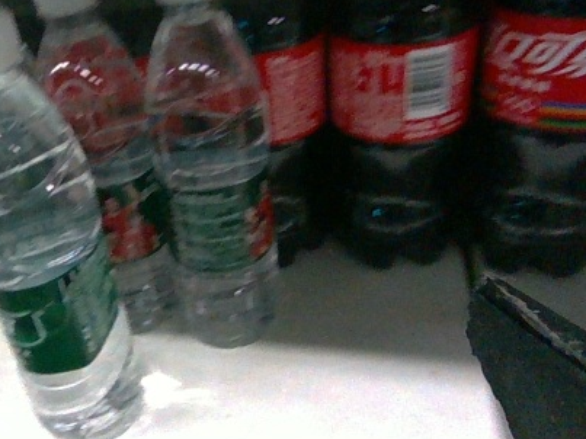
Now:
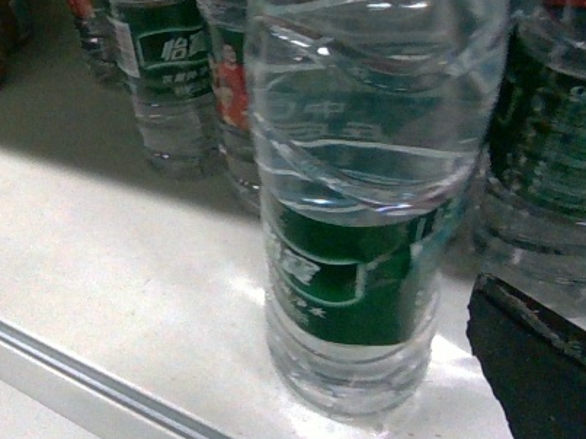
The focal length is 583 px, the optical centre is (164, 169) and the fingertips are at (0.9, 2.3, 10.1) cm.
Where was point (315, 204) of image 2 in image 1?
[8, 283]
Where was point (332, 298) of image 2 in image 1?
[30, 340]
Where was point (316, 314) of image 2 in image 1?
[28, 356]
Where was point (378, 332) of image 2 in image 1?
[69, 359]
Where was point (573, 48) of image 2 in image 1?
[175, 174]
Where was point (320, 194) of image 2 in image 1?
[11, 277]
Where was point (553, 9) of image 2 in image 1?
[160, 153]
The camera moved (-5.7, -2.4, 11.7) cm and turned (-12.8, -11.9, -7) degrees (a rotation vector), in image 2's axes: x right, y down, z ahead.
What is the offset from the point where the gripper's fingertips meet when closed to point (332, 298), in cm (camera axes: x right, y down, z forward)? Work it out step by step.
In image 1: (30, 340)
Lens distortion: small
Without the rotation = (30, 340) rotated by (12.8, 11.9, 7) degrees = (145, 193)
Parallax in x = 145 - 332 = -187 px
Pixels from centre = 145 - 164 = -19 px
Depth = (focal length * move right - pixels from centre * move ahead) / parallax = (583 * (-5.7) - (-19) * 11.7) / (-187) = (-3323.1 - (-222.3)) / (-187) = -3100.8 / (-187) = 16.6 cm
Right of the camera = (x - centre x) * depth / focal length = (332 - 164) * 16.6 / 583 = 4.8 cm
Down from the camera = (y - centre y) * depth / focal length = (298 - 169) * 16.6 / 583 = 3.7 cm
Offset = (right, down, depth) - fingertips = (4.8, 3.7, 16.6) - (0.9, 2.3, 10.1) = (3.9, 1.4, 6.5) cm
If I closed now, would that point be between the fingertips? no
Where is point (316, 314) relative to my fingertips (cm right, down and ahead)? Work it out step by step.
In image 1: (28, 356)
Lens distortion: small
Without the rotation = (28, 356) rotated by (12.8, 11.9, 7) degrees = (142, 207)
Parallax in x = 142 - 316 = -174 px
Pixels from centre = 142 - 164 = -22 px
Depth = (focal length * move right - pixels from centre * move ahead) / parallax = (583 * (-5.7) - (-22) * 11.7) / (-174) = (-3323.1 - (-257.4)) / (-174) = -3065.7 / (-174) = 17.6 cm
Right of the camera = (x - centre x) * depth / focal length = (316 - 164) * 17.6 / 583 = 4.6 cm
Down from the camera = (y - centre y) * depth / focal length = (314 - 169) * 17.6 / 583 = 4.4 cm
Offset = (right, down, depth) - fingertips = (4.6, 4.4, 17.6) - (0.9, 2.3, 10.1) = (3.7, 2.1, 7.5) cm
If I closed now, would that point be between the fingertips? no
